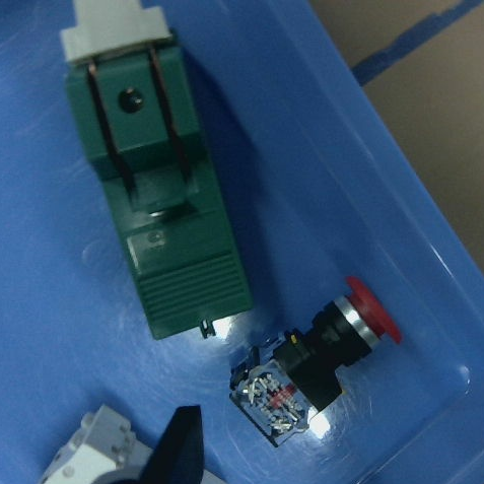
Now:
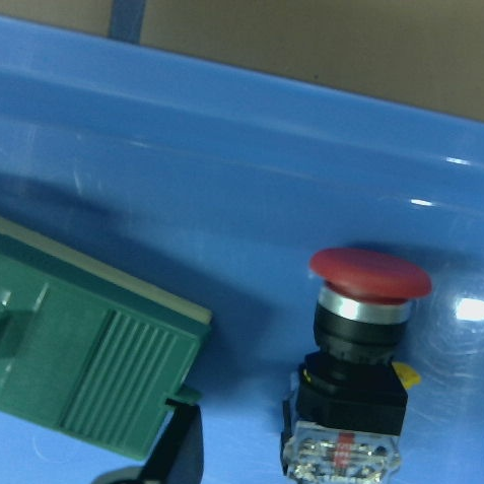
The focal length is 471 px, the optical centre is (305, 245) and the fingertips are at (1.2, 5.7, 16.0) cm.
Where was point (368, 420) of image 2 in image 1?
[311, 390]
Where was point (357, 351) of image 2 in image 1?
[336, 345]
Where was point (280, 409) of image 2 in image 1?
[248, 349]
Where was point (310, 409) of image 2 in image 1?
[285, 357]
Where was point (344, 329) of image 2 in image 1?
[342, 326]
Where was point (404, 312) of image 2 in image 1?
[375, 343]
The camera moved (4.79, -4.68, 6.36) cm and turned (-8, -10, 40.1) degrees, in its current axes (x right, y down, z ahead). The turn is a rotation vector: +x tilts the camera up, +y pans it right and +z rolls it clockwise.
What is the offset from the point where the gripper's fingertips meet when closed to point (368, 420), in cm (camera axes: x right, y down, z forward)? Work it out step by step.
In image 1: (311, 390)
Lens distortion: small
Corrected for the turn = (311, 390) rotated by (8, 10, -40.1) degrees = (458, 264)
Parallax in y = 264 - 420 = -156 px
Pixels from centre = 264 - 245 = 19 px
Depth = (focal length * move down - pixels from centre * move ahead) / parallax = (471 * (-4.68) - 19 * 6.36) / (-156) = (-2204.28 - 120.84) / (-156) = -2325.12 / (-156) = 14.9 cm
Right of the camera = (x - centre x) * depth / focal length = (368 - 305) * 14.9 / 471 = 2.0 cm
Down from the camera = (y - centre y) * depth / focal length = (420 - 245) * 14.9 / 471 = 5.5 cm
From the fingertips = (right, down, depth) - fingertips = (2.0, 5.5, 14.9) - (1.2, 5.7, 16.0) = (0.8, -0.2, -1.1) cm
Between the fingers? yes
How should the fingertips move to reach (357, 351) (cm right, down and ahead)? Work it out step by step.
In image 1: (336, 345)
Lens distortion: small
Corrected for the turn = (336, 345) rotated by (8, 10, -40.1) degrees = (450, 213)
Parallax in y = 213 - 351 = -138 px
Pixels from centre = 213 - 245 = -32 px
Depth = (focal length * move down - pixels from centre * move ahead) / parallax = (471 * (-4.68) - (-32) * 6.36) / (-138) = (-2204.28 - (-203.52)) / (-138) = -2000.76 / (-138) = 14.5 cm
Right of the camera = (x - centre x) * depth / focal length = (357 - 305) * 14.5 / 471 = 1.6 cm
Down from the camera = (y - centre y) * depth / focal length = (351 - 245) * 14.5 / 471 = 3.3 cm
From the fingertips = (right, down, depth) - fingertips = (1.6, 3.3, 14.5) - (1.2, 5.7, 16.0) = (0.4, -2.4, -1.5) cm
Between the fingers? no
